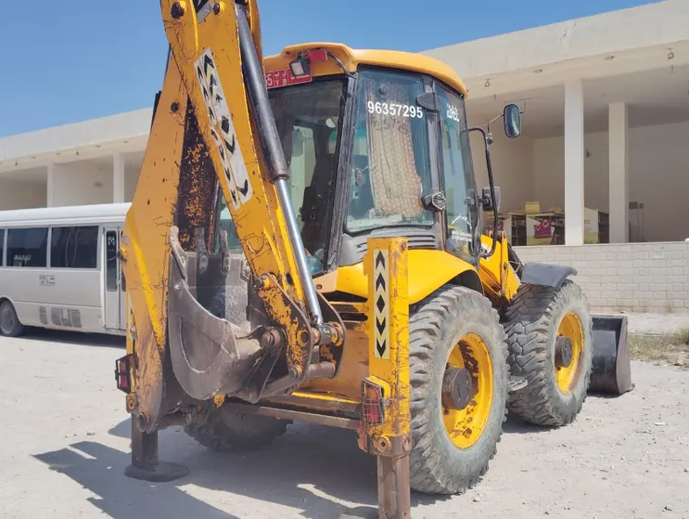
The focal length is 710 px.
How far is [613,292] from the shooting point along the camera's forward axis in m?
14.8

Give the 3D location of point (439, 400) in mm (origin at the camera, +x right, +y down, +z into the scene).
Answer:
(535, 797, 3989)

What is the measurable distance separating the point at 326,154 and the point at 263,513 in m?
2.19

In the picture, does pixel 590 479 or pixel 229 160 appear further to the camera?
pixel 590 479

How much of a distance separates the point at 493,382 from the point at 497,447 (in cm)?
102

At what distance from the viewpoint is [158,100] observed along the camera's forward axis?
4.17 meters

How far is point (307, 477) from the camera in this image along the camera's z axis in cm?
474

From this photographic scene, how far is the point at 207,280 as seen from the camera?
12.9 feet

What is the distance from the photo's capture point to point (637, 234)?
2246cm

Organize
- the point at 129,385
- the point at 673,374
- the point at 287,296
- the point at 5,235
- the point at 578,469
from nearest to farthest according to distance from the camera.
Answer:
the point at 287,296 < the point at 129,385 < the point at 578,469 < the point at 673,374 < the point at 5,235

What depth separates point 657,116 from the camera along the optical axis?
2094cm

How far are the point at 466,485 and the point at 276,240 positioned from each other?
6.37 feet

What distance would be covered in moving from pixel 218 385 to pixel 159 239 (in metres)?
0.95

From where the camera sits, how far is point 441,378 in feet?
13.2

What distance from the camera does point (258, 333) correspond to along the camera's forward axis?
3.49 metres

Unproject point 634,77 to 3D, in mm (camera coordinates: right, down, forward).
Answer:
(6621, -4144, 16177)

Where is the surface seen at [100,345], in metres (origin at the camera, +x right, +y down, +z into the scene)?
(-4.41, 1.56, 12.77)

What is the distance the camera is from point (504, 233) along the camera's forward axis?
6.53 meters

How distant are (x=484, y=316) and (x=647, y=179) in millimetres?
20412

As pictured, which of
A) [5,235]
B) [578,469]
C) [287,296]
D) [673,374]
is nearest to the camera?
[287,296]

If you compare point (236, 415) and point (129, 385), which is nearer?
point (129, 385)

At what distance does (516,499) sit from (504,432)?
5.47 feet

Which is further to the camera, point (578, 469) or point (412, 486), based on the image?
point (578, 469)
